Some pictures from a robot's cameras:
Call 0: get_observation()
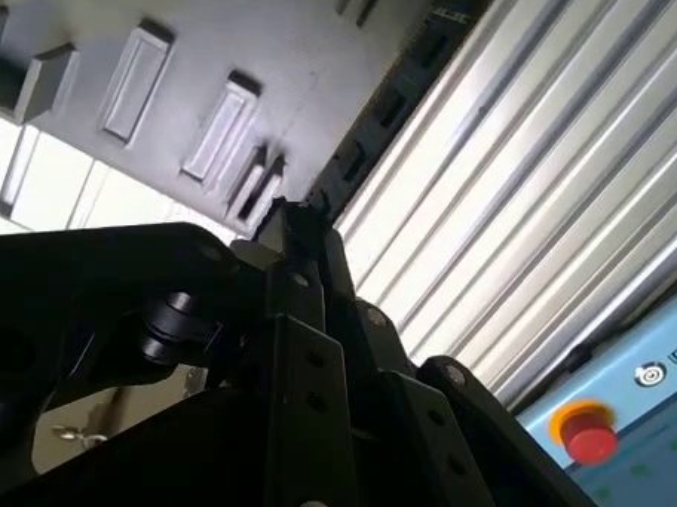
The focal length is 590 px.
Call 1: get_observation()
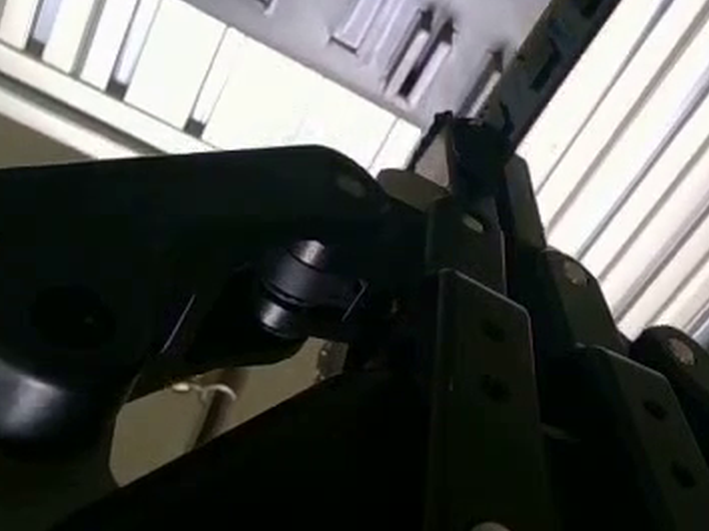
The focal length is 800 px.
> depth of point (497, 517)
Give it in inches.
2.6
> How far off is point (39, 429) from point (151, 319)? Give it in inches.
0.5
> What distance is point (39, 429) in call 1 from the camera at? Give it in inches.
2.8
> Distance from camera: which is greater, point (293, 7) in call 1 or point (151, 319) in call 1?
point (293, 7) in call 1
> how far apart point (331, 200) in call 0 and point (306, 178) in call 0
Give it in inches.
6.0
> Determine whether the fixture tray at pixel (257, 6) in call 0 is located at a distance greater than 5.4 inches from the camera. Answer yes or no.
Yes
